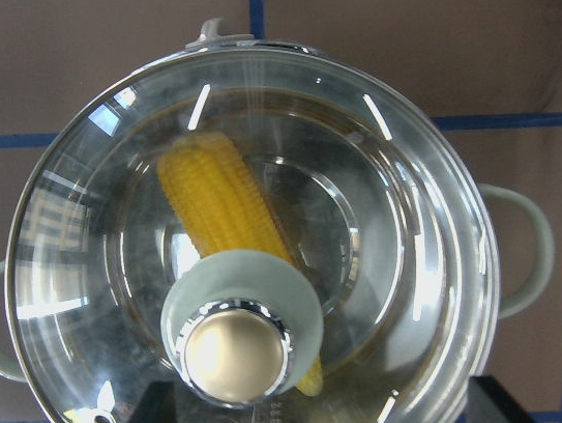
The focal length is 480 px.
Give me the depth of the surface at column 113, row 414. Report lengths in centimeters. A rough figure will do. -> 26 cm or so.
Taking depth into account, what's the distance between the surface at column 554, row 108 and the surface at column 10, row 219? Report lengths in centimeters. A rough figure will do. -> The distance is about 42 cm.
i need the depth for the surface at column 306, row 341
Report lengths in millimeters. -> The camera is 198 mm from the surface at column 306, row 341.
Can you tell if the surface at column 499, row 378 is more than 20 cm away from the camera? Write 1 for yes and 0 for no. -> 1
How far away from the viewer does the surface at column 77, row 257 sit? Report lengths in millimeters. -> Depth: 264 mm.
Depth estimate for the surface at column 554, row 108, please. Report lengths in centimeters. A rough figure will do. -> Somewhere near 34 cm.
